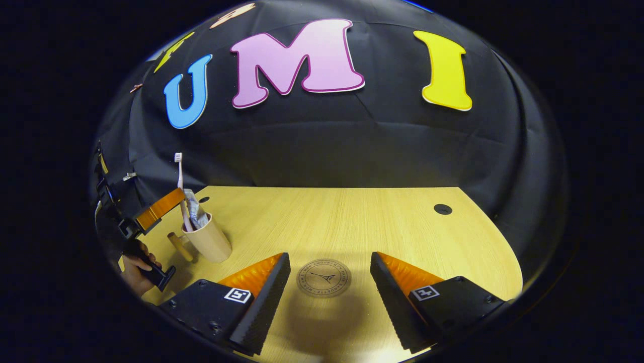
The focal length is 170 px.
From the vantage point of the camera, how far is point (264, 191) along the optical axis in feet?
1.882

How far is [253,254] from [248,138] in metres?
0.380

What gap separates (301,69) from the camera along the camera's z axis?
29.5 centimetres

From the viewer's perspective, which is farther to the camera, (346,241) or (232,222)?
(232,222)

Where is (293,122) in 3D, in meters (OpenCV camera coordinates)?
(-0.082, -0.196, 0.401)

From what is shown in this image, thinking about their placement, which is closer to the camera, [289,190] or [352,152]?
[352,152]

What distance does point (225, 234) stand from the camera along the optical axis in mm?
356

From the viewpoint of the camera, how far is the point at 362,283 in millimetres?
211

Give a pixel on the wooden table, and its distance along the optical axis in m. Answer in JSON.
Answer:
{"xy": [352, 221], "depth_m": 0.371}

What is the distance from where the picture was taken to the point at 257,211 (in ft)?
1.491

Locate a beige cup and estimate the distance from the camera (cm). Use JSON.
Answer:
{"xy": [209, 243], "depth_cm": 24.0}

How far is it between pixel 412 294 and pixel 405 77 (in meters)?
0.456

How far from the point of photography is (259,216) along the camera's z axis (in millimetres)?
429

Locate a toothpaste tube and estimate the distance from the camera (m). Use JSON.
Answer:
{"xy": [193, 214], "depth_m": 0.240}

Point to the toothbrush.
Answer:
(180, 182)

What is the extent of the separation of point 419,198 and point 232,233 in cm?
53.2

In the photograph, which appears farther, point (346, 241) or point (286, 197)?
point (286, 197)

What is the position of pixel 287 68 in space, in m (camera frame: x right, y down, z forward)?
(-0.091, -0.335, 0.292)

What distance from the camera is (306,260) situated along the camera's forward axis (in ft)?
0.897

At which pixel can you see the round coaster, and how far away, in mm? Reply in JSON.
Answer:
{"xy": [324, 278], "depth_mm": 233}

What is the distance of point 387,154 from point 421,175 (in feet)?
0.468

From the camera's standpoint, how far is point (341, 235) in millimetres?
333
